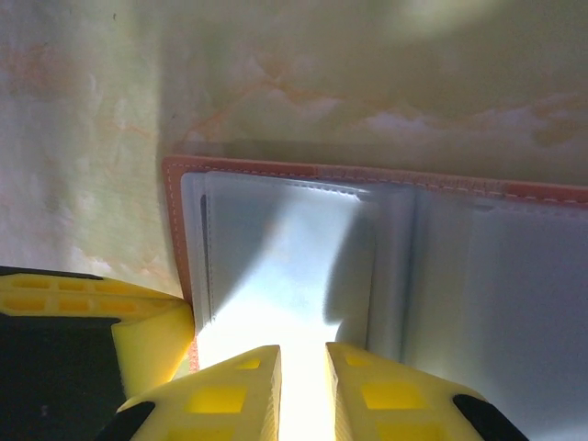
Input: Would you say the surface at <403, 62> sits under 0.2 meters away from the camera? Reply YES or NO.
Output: YES
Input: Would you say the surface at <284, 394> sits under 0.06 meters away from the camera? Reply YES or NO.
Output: NO
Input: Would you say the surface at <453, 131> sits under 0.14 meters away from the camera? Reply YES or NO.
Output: YES
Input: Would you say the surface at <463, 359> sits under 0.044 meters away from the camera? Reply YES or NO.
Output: NO
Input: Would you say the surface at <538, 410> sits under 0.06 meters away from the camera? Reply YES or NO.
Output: NO
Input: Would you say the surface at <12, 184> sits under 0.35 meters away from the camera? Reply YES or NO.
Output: YES
